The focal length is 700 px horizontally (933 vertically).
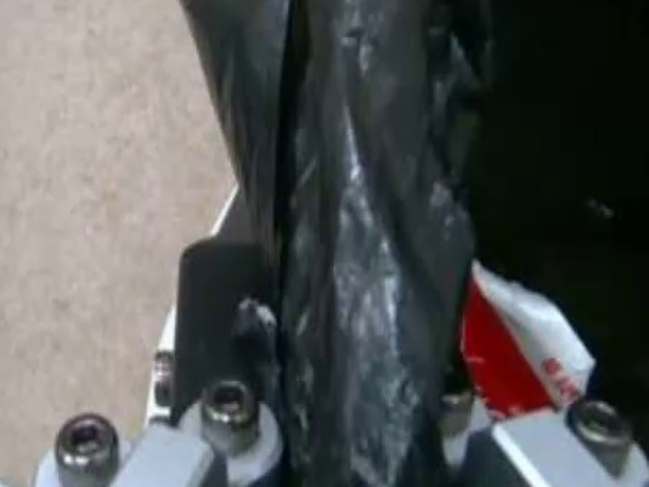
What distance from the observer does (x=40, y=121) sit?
1.554 feet

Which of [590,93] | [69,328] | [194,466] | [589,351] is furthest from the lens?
[69,328]

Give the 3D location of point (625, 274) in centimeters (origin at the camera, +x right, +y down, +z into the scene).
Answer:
(10.9, 0.8, 28.4)

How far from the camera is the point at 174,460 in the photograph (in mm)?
92

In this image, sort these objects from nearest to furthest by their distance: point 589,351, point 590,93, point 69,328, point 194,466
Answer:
point 194,466
point 590,93
point 589,351
point 69,328

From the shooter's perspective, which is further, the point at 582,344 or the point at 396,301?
the point at 582,344

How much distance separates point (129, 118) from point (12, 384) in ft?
0.540

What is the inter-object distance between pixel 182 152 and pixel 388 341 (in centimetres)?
39.0

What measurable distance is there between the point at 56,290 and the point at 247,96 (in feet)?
1.124

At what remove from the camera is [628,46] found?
0.234m

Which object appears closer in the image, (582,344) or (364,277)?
(364,277)

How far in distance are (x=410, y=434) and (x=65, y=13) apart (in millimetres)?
495

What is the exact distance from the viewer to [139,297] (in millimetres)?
422

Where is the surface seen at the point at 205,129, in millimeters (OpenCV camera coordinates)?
(-85, -60, 479)

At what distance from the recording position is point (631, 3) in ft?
0.738

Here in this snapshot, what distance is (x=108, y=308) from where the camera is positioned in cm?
41.8

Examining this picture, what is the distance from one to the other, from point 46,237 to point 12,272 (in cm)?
2.9

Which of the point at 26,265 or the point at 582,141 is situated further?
the point at 26,265

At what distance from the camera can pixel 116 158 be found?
46.4cm

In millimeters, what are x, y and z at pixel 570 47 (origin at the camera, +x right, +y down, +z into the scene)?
(75, -46, 234)

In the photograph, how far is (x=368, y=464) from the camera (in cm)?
9.6

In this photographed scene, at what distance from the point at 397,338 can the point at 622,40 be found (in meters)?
0.166

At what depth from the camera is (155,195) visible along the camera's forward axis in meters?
0.454
